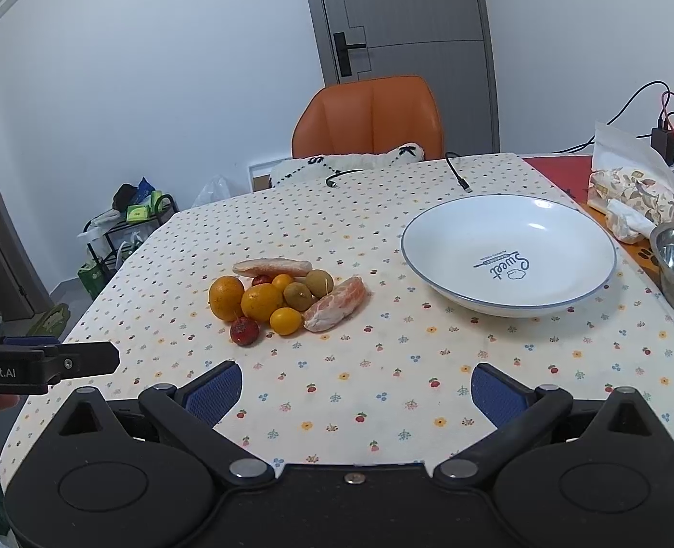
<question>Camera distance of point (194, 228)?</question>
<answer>23.9 in</answer>
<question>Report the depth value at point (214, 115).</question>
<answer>68.0 in</answer>
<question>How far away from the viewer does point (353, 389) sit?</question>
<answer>9.8 in</answer>
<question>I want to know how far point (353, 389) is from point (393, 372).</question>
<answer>1.3 in</answer>
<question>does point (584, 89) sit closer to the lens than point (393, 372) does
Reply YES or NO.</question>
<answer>NO</answer>
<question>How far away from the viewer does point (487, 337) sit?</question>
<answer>10.3 in</answer>
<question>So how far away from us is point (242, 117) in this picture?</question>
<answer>68.6 in</answer>
